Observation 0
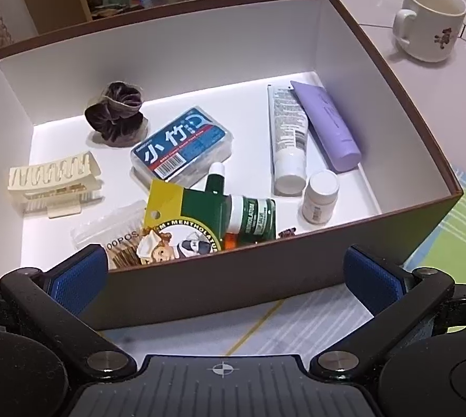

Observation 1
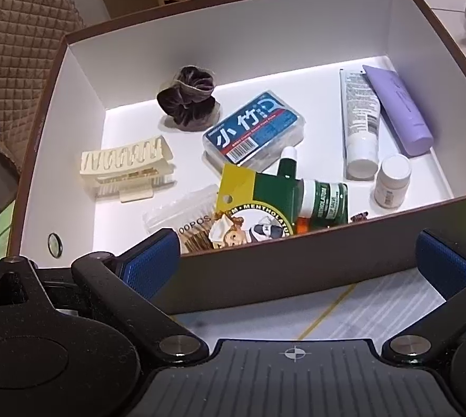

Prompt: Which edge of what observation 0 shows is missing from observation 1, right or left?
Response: Right.

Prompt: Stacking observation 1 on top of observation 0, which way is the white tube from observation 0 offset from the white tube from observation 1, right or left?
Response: Left.

